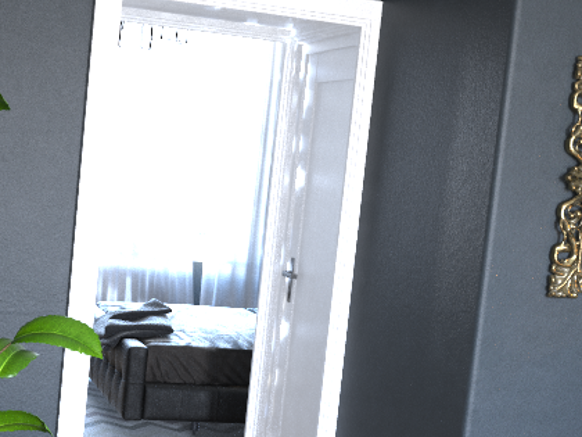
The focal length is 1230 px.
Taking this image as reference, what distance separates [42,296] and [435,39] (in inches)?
68.5

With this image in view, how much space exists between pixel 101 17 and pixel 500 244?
5.67 feet

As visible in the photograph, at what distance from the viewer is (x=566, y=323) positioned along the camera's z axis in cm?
405

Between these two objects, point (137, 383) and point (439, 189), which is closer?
point (439, 189)

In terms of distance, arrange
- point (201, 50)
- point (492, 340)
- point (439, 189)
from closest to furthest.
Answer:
point (492, 340) → point (439, 189) → point (201, 50)

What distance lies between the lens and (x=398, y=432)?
4432 millimetres

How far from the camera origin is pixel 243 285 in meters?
9.66

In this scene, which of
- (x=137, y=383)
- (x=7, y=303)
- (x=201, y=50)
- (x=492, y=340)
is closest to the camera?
(x=492, y=340)

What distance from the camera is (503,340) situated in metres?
3.98

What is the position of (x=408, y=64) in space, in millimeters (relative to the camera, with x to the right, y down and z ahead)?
(435, -572, 4652)

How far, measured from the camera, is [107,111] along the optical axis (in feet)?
15.2

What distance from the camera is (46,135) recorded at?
15.1 ft

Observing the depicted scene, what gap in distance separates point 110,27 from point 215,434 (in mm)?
3202

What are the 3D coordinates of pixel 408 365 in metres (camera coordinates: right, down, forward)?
(0.42, 0.53, 4.41)

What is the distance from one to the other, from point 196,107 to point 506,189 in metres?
5.72

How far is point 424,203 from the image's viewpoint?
440 cm

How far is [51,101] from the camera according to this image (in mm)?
4589

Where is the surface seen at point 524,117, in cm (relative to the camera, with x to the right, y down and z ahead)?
(74, -32, 394)

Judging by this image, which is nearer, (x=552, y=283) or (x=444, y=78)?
(x=552, y=283)

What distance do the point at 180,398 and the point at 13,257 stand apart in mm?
2246

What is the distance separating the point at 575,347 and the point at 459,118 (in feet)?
2.81

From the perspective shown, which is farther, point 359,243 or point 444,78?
point 359,243

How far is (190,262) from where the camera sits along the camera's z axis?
31.1 feet
